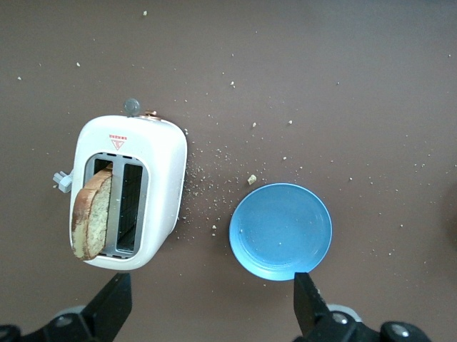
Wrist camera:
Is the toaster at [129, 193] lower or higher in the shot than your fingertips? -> higher
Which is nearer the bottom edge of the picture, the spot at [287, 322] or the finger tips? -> the spot at [287, 322]
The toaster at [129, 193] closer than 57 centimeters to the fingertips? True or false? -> true
